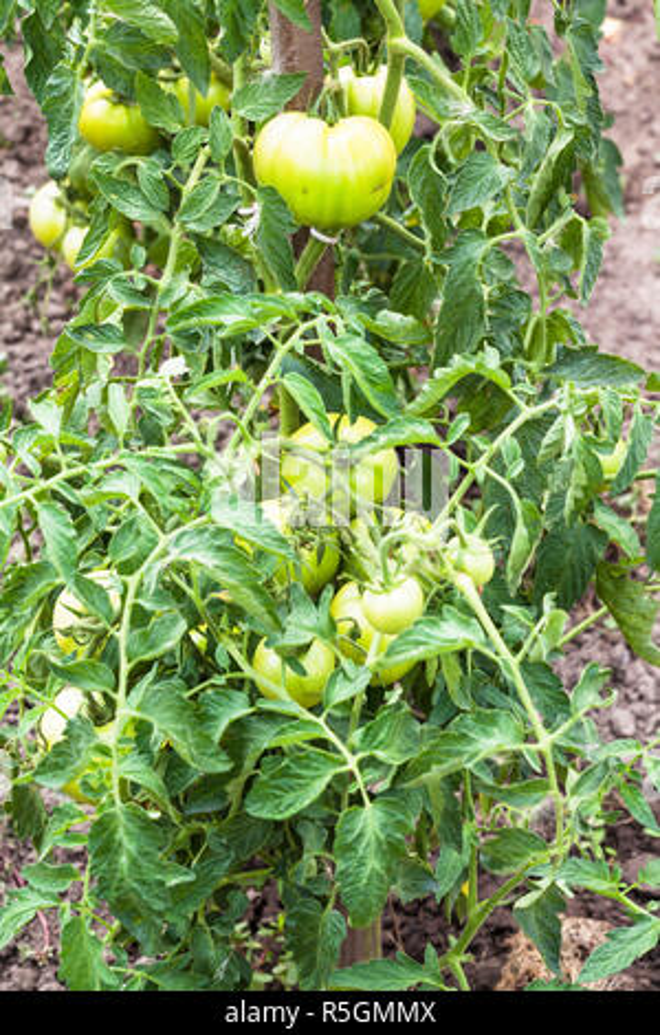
the large green tomato seen at (326,168) observed depth: 1.20 m
the tomato leaf seen at (370,853) observed depth: 1.08 m
the large green tomato seen at (326,168) width estimate: 0.09 m
the tomato leaf seen at (370,853) distance from the large green tomato seen at (326,168): 0.42 m
